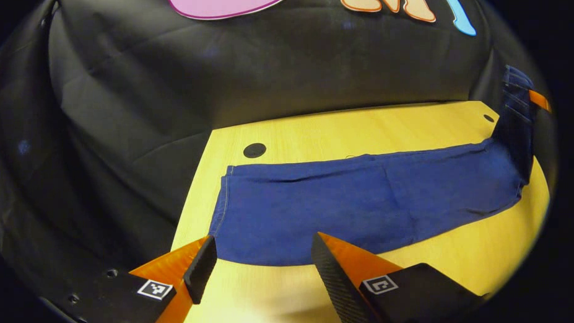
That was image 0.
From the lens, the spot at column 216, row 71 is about 16 inches away.
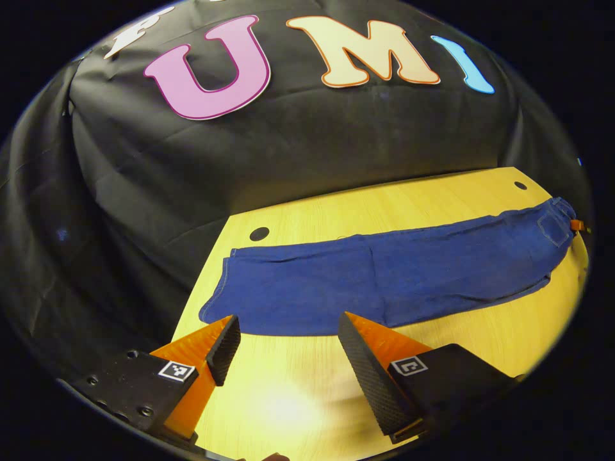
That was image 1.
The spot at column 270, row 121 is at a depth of 16 inches.
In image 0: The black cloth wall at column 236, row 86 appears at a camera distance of 17 inches.
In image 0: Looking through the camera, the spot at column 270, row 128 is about 21 inches away.
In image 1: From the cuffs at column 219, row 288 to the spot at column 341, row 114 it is 20 inches.
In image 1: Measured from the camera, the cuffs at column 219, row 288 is 15 inches away.
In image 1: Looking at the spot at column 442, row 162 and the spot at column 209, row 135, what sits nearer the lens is the spot at column 209, row 135.
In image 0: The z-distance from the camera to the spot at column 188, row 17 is 11 inches.
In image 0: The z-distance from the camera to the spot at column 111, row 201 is 17 inches.
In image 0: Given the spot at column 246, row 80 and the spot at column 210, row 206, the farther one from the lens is the spot at column 246, row 80.
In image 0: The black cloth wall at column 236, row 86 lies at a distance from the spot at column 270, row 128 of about 6 inches.
